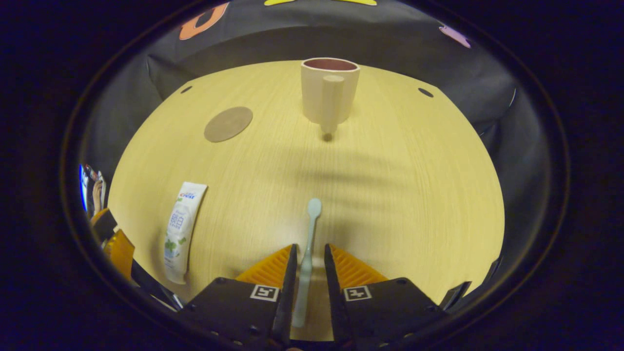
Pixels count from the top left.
Point (x=214, y=170) and the toothbrush at (x=307, y=253): which one is nearer to the camera? Answer in a sentence.

Of point (x=214, y=170) and the toothbrush at (x=307, y=253), nearest the camera position is the toothbrush at (x=307, y=253).

Point (x=210, y=137) and point (x=338, y=72): which one is nearer to the camera? Answer in a sentence.

Of point (x=210, y=137) and point (x=338, y=72), nearest the camera position is point (x=338, y=72).

Point (x=218, y=101) and point (x=410, y=213): which one is nearer to the camera? Answer in a sentence.

Of point (x=218, y=101) and point (x=410, y=213), nearest the camera position is point (x=410, y=213).

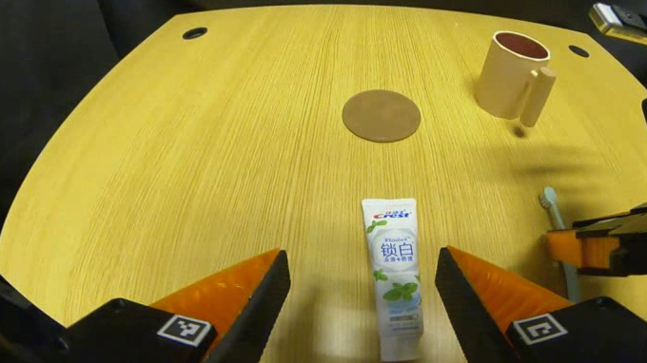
The toothbrush at (x=552, y=204) and point (x=479, y=303): which one is nearer to the camera? Answer in a sentence.

Of the toothbrush at (x=552, y=204) and point (x=479, y=303), nearest the camera position is point (x=479, y=303).

Point (x=591, y=262) and point (x=578, y=80): which one is nearer to the camera? Answer in a sentence.

Of point (x=591, y=262) and point (x=578, y=80), nearest the camera position is point (x=591, y=262).

Point (x=164, y=86) and point (x=400, y=175): which one is nearer to the camera? Answer in a sentence.

Of point (x=164, y=86) and point (x=400, y=175), nearest the camera position is point (x=400, y=175).

